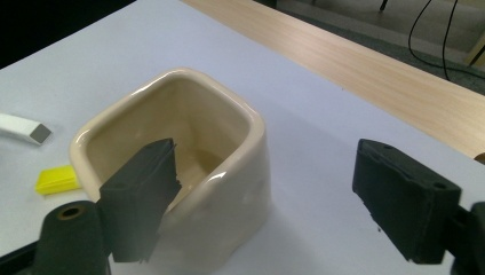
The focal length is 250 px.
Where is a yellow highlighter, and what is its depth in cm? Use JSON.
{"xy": [56, 180], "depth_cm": 22.5}
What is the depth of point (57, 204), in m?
0.23
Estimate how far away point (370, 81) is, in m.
0.29
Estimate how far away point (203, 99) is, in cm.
14.9
